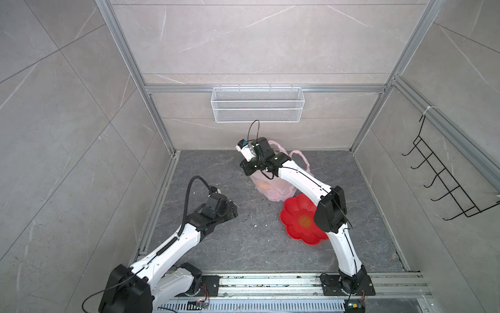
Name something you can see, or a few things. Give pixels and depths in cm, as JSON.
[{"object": "black wire hook rack", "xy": [438, 170], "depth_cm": 71.1}, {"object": "aluminium mounting rail", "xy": [387, 286], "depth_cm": 76.5}]
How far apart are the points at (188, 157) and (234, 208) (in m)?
0.593
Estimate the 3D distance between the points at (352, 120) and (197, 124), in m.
0.908
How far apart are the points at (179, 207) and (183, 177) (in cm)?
19.0
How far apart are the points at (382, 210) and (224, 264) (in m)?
0.865
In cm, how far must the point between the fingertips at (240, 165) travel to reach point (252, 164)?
12.3
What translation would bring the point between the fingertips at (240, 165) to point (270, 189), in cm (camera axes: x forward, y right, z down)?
7.3, 14.9, 12.6
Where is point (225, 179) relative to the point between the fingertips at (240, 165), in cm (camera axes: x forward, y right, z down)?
17.3, -9.9, 8.2
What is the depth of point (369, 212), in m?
0.960
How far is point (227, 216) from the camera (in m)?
0.752
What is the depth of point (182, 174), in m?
1.117
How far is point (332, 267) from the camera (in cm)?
80.1
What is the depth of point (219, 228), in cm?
90.5
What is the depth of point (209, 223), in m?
0.598
